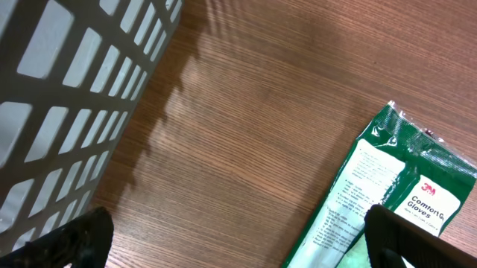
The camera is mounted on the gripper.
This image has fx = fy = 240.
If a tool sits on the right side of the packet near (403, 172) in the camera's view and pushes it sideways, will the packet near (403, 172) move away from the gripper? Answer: no
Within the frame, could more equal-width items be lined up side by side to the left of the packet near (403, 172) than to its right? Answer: yes
